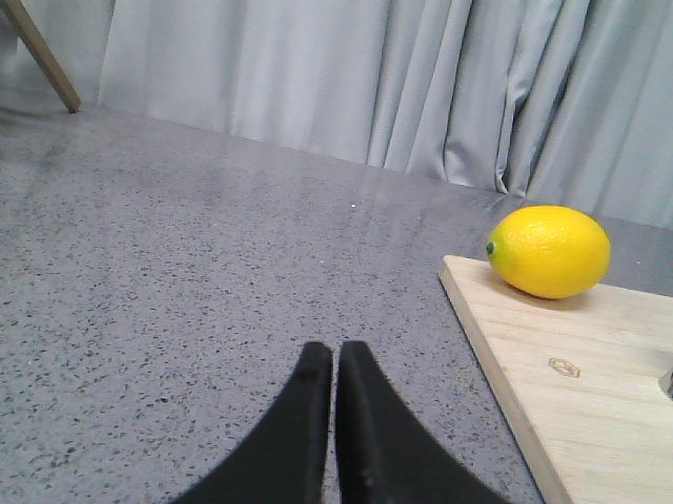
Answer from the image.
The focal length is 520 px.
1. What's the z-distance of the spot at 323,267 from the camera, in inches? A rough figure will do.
15 inches
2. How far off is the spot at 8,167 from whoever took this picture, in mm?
444 millimeters
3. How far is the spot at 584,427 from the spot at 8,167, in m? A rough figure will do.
0.47 meters
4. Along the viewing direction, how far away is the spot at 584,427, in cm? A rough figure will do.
25 centimeters
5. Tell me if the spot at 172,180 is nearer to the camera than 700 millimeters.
yep
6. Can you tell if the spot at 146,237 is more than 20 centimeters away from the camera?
yep
